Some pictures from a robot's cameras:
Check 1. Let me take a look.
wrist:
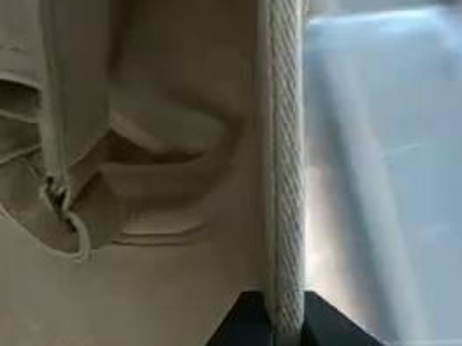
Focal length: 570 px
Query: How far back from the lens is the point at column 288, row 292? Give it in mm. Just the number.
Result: 93
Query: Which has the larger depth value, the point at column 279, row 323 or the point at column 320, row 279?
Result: point at column 320, row 279
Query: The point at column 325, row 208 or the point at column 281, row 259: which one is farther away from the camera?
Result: point at column 325, row 208
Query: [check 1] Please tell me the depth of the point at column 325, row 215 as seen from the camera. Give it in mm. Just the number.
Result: 456
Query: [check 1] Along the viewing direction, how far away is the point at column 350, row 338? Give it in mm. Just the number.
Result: 83
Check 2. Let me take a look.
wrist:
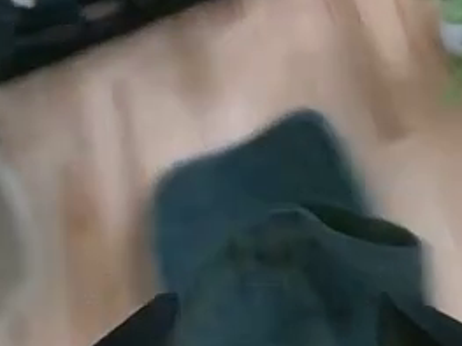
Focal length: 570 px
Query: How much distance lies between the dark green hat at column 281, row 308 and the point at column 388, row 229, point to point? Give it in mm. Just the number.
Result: 106
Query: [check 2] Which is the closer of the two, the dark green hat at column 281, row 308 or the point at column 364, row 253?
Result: point at column 364, row 253
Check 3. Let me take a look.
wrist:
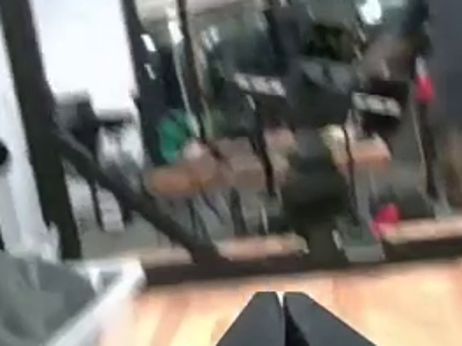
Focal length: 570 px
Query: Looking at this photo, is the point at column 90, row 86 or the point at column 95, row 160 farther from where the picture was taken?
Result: point at column 90, row 86
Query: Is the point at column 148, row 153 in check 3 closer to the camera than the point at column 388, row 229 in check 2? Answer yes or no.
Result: no
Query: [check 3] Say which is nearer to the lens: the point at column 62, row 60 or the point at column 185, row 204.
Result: point at column 185, row 204
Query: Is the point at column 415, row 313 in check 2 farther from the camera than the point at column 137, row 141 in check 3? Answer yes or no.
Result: no
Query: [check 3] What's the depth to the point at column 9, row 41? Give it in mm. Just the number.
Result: 752
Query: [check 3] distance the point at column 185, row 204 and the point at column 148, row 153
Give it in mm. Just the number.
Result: 280
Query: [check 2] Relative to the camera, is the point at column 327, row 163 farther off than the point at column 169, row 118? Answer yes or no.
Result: no
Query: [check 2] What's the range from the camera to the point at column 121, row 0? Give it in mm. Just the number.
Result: 565
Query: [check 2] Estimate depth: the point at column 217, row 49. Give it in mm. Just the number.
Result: 537
